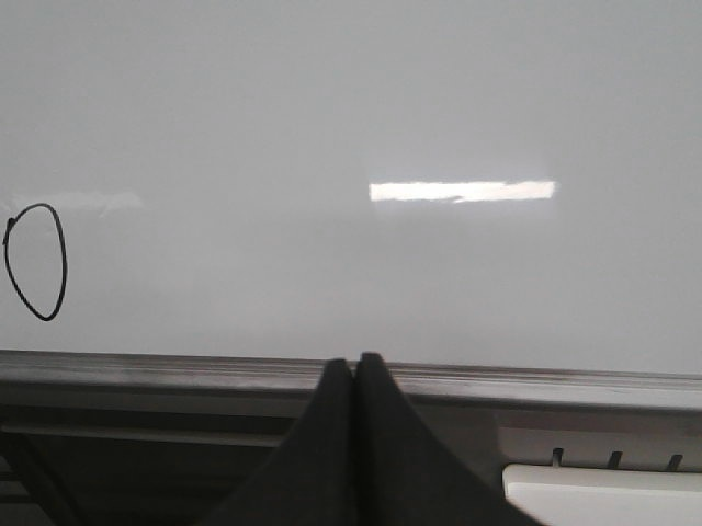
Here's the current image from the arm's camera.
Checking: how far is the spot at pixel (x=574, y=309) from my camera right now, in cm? 29.2 cm.
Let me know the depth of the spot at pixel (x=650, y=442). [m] 0.374 m.
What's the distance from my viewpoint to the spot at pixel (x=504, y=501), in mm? 66 mm.
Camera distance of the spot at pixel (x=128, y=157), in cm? 31.9 cm.
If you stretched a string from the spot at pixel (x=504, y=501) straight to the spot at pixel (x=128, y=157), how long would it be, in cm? 30.7 cm.
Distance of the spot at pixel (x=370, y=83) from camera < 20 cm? No.
